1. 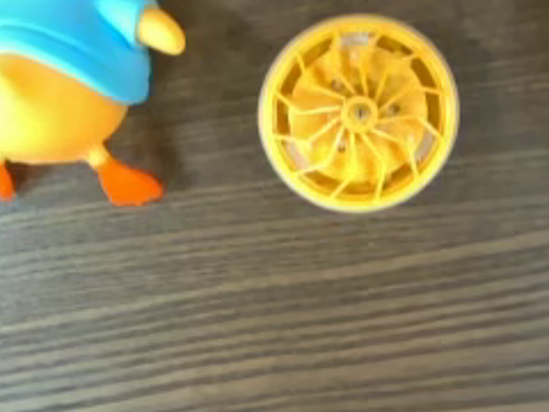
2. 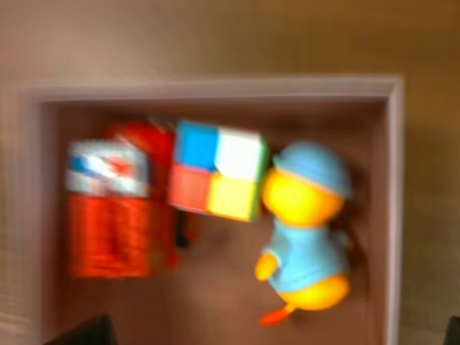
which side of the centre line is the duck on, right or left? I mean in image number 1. Left.
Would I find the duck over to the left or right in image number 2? Right.
